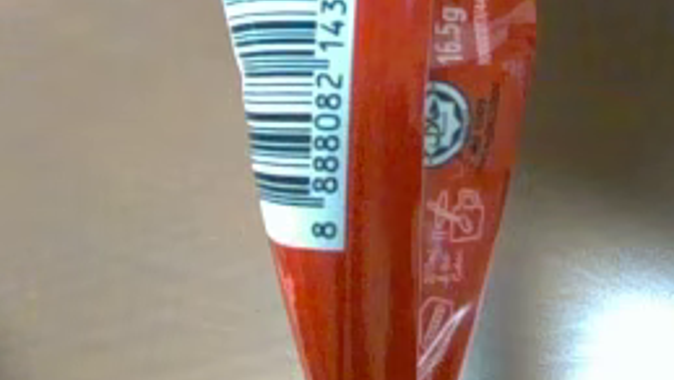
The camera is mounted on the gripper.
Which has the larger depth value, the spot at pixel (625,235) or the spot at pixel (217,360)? the spot at pixel (217,360)
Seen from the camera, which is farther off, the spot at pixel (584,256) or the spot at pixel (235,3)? the spot at pixel (584,256)
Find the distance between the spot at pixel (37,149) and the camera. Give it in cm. 17.0 centimeters
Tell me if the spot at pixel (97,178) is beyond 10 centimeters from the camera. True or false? true
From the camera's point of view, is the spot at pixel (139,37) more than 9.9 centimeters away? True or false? true
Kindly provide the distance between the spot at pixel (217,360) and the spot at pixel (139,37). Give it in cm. 6.1 centimeters
